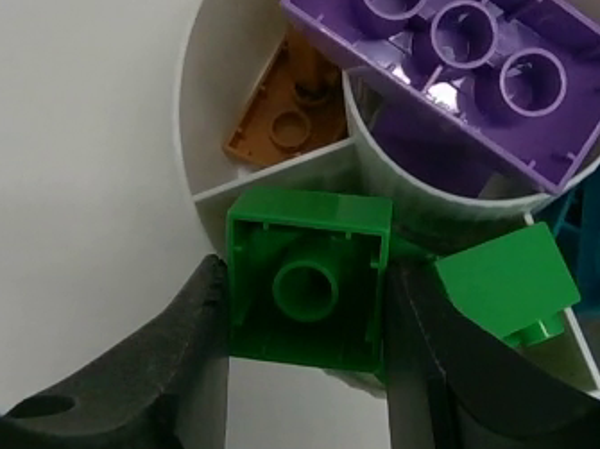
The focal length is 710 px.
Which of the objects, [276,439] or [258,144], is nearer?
[258,144]

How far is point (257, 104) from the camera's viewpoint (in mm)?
213

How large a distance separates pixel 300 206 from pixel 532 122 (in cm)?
4.8

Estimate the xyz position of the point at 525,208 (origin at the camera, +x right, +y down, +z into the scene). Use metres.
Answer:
(0.047, -0.003, 0.146)

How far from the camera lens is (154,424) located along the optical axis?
0.071 meters

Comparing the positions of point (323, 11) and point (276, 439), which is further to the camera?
point (276, 439)

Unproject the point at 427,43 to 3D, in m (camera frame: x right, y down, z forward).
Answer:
(0.024, -0.034, 0.130)

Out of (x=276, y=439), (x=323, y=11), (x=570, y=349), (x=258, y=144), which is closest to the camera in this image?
(x=323, y=11)

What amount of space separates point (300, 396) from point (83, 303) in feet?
0.286

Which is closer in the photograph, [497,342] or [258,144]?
[497,342]

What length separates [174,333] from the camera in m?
0.102

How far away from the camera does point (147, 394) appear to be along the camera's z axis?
0.080 meters

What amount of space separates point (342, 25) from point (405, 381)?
0.066 m

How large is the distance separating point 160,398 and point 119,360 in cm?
1.7

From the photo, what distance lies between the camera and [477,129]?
0.438 ft

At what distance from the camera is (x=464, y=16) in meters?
0.132

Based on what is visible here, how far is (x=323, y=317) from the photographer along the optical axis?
14.0 cm

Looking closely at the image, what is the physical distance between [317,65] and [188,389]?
0.136m

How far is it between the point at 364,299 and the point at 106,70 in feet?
0.598

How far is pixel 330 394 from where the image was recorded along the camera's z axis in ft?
0.829

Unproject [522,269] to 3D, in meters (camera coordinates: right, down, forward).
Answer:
(0.048, 0.010, 0.153)

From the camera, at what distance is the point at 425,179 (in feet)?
0.507

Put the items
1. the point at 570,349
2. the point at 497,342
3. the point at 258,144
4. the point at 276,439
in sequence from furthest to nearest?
the point at 276,439 > the point at 258,144 > the point at 570,349 > the point at 497,342
